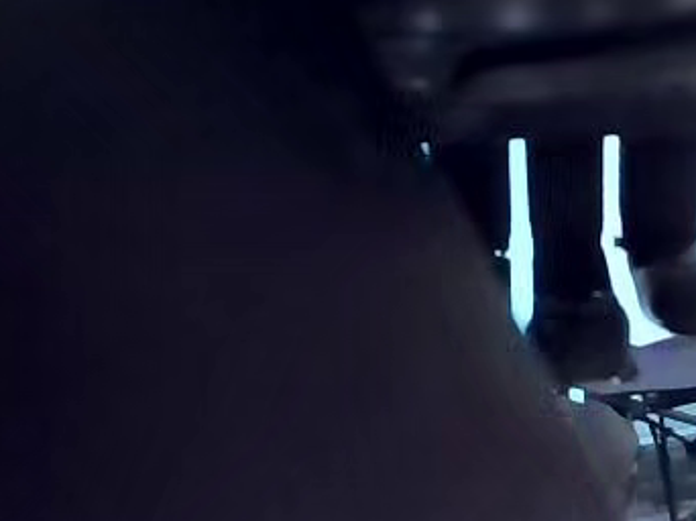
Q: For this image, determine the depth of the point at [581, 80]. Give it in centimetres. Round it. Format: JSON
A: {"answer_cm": 6}
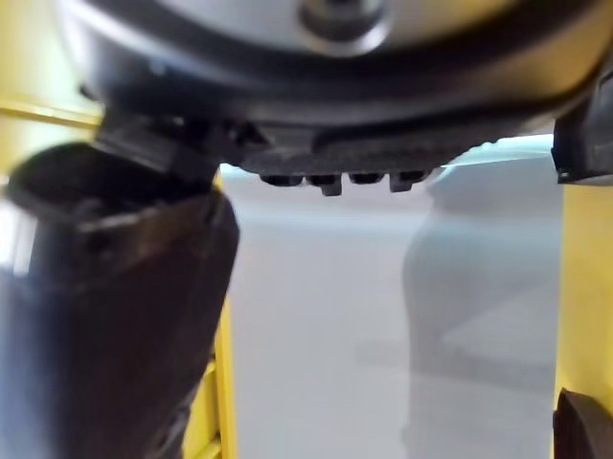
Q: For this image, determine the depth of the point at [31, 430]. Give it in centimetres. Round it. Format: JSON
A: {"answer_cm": 4}
